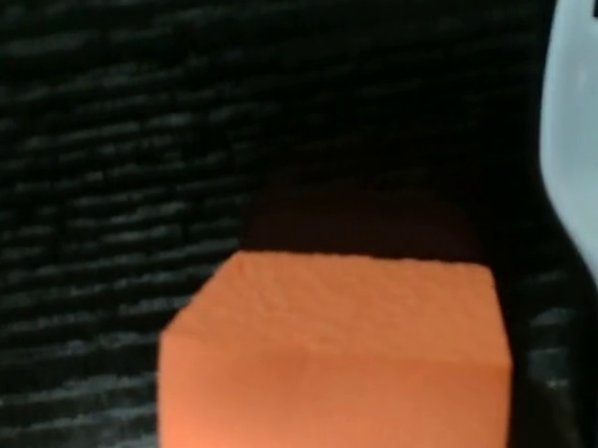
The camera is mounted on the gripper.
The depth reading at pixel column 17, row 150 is 13.4 centimeters.
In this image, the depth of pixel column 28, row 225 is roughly 13.7 centimeters.
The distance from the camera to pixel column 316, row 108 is 12.8 centimeters.
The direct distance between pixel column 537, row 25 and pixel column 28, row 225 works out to 8.4 centimeters.
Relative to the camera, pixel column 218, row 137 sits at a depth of 13.1 centimeters.
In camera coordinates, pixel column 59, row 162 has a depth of 13.4 centimeters.
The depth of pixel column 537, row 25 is 12.2 centimeters.
